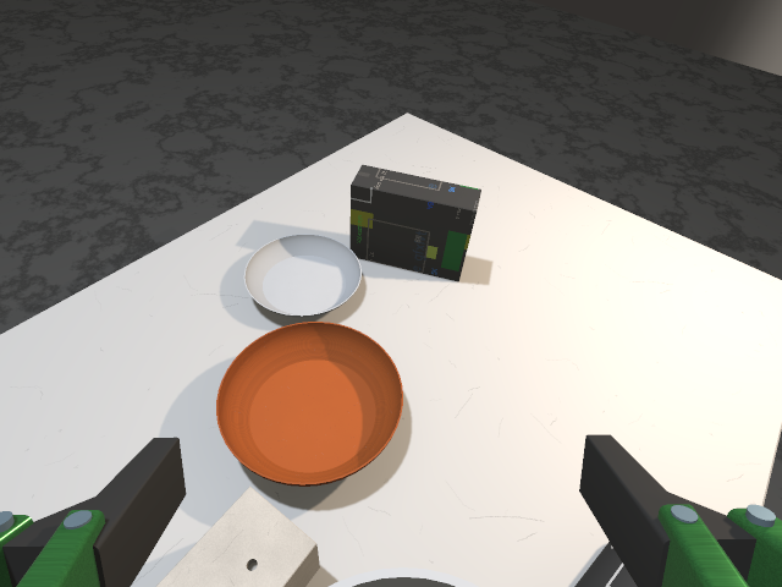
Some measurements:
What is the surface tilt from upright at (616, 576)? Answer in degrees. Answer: 40 deg
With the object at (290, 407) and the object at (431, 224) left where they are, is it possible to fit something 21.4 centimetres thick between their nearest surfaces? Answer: No
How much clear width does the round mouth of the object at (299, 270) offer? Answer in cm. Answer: 10.6 centimetres
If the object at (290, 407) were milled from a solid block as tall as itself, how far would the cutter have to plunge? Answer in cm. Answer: 2.7 centimetres
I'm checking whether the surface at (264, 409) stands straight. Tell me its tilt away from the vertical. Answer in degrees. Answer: 90 deg
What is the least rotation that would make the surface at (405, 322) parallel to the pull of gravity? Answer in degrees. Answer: 90 deg
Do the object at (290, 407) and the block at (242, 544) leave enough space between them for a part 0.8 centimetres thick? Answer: Yes
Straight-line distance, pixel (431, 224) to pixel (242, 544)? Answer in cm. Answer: 29.2 centimetres
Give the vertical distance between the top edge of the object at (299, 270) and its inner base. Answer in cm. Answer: 1.6 centimetres
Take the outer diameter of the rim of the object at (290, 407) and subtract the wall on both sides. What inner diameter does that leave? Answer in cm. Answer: 13.0 centimetres
